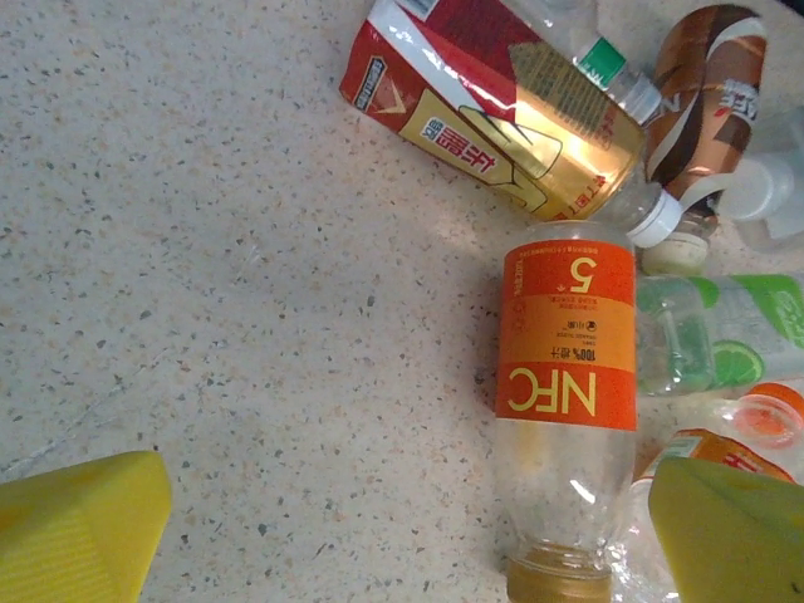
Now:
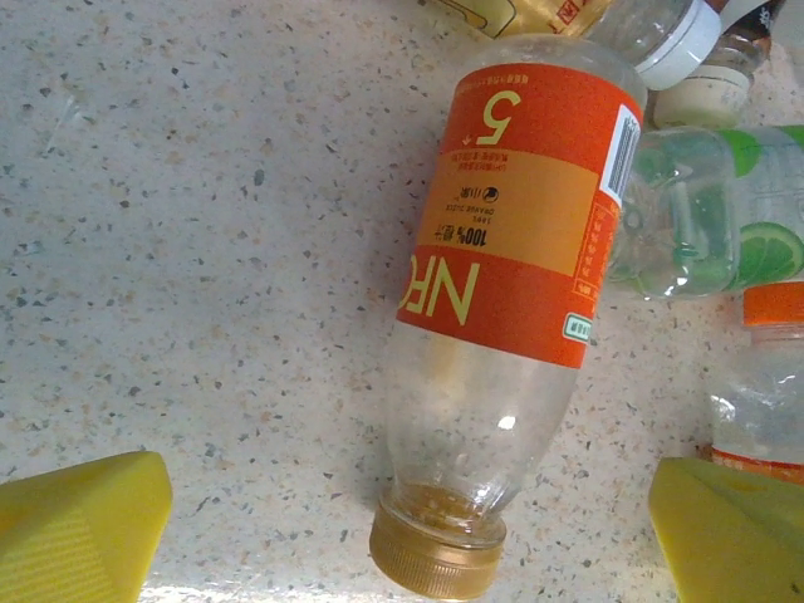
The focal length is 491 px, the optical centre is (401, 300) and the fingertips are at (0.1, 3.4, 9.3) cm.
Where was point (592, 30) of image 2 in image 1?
[598, 211]
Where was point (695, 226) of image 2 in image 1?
[681, 341]
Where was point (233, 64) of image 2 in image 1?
[356, 225]
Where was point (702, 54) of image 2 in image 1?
[672, 226]
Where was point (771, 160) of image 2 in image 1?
[728, 298]
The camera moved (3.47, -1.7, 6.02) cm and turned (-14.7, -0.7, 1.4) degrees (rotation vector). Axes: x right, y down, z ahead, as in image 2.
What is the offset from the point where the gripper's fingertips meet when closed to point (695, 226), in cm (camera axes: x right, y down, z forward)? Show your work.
Match in image 1: (681, 341)
Lens distortion: small
With the camera's turn undone = (681, 341) rotated by (14.7, 0.7, -1.4) degrees = (692, 207)
Disparity in y = 207 − 226 = -19 px
Pixels from centre = 207 − 300 = -93 px
Depth = (focal length × move down − pixels from centre × move ahead) / disparity = (491 × (-1.7) − (-93) × 6.02) / (-19) = (-834.7 − (-559.86)) / (-19) = -274.84 / (-19) = 14.5 cm
Right of the camera = (x − centre x) × depth / focal length = (695 − 401) × 14.5 / 491 = 8.7 cm
Down from the camera = (y − centre y) × depth / focal length = (226 − 300) × 14.5 / 491 = -2.2 cm
From the fingertips = (right, down, depth) − fingertips = (8.7, -2.2, 14.5) − (0.1, 3.4, 9.3) = (8.6, -5.6, 5.2) cm
Would closing now pinch that exact spot? no
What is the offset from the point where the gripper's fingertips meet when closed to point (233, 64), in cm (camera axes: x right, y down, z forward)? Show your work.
Match in image 1: (356, 225)
Lens distortion: small
With the camera's turn undone = (356, 225) rotated by (14.7, 0.7, -1.4) degrees = (355, 89)
Disparity in x = 355 − 233 = 122 px
Pixels from centre = 355 − 401 = -46 px
Depth = (focal length × move right − pixels from centre × move ahead) / disparity = (491 × 3.47 − (-46) × 6.02) / 122 = (1703.77 − (-276.92)) / 122 = 1980.69 / 122 = 16.2 cm
Right of the camera = (x − centre x) × depth / focal length = (233 − 401) × 16.2 / 491 = -5.5 cm
Down from the camera = (y − centre y) × depth / focal length = (64 − 300) × 16.2 / 491 = -7.8 cm
From the fingertips = (right, down, depth) − fingertips = (-5.5, -7.8, 16.2) − (0.1, 3.4, 9.3) = (-5.6, -11.2, 6.9) cm
Would closing now pinch that exact spot? no
